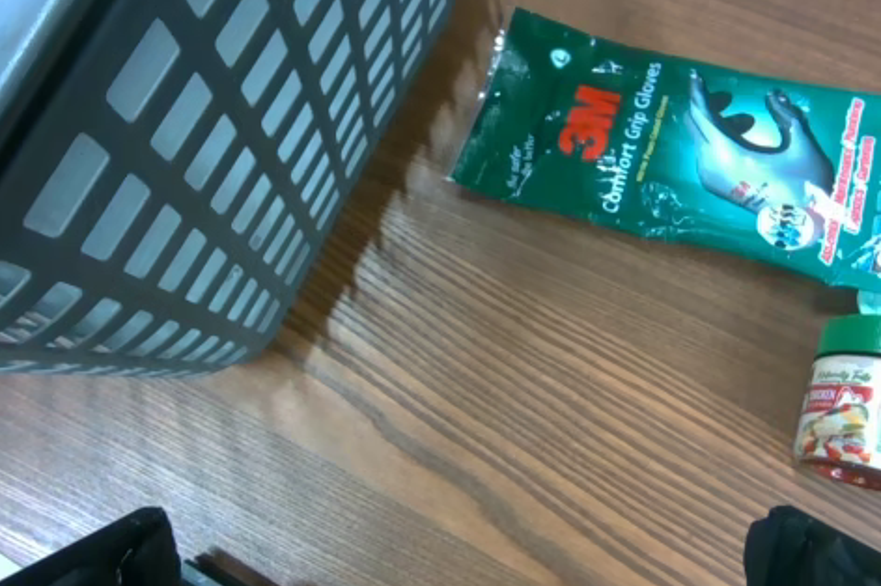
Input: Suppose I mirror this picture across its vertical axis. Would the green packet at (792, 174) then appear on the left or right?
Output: left
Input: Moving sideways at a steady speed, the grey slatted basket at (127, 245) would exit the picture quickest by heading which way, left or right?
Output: left
